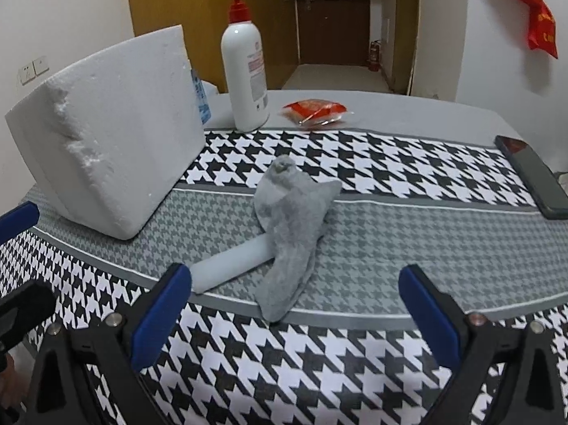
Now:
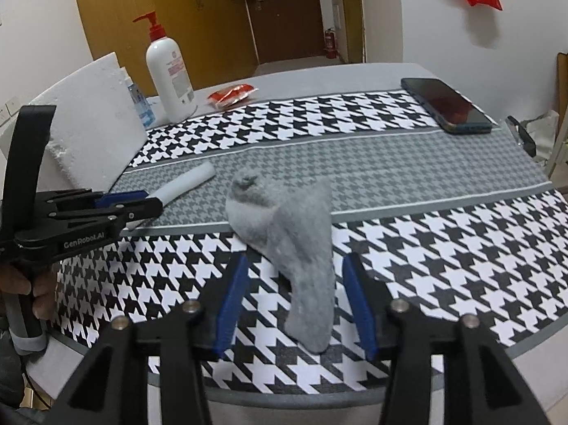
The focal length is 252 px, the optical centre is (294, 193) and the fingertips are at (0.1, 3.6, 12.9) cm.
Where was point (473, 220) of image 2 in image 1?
[547, 325]
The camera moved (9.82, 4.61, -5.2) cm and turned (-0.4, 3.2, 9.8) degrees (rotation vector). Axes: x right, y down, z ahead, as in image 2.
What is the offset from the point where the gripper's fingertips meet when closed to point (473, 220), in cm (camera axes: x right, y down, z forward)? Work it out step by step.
Same point in image 1: (547, 325)
Lens distortion: too large to triangulate
Estimated depth: about 15.9 cm
Right of the camera: about 13.9 cm
Down from the camera: about 2.1 cm
From the fingertips = (right, down, depth) - fingertips = (13.9, 2.1, 15.9) - (0.1, 3.6, 12.9) = (13.8, -1.5, 3.0) cm
Is that point where the fingertips would close? no
